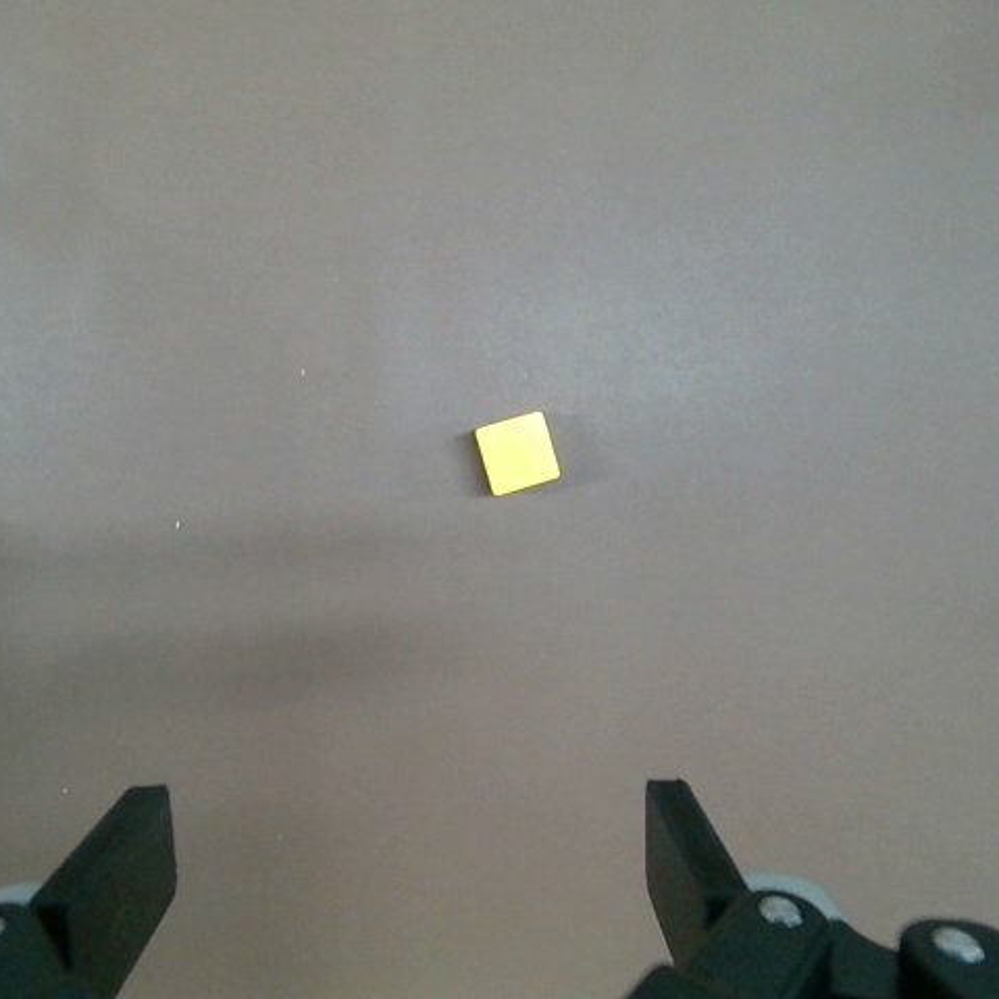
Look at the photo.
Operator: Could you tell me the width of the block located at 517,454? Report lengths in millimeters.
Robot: 51 mm
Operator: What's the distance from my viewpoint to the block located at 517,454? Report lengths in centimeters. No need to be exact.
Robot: 58 cm
